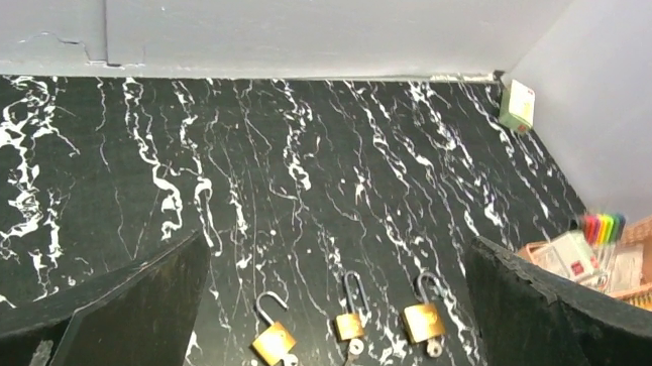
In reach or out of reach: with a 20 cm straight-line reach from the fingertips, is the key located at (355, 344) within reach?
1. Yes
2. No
2
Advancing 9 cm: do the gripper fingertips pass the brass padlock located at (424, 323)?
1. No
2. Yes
1
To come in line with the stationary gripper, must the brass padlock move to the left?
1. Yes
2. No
1
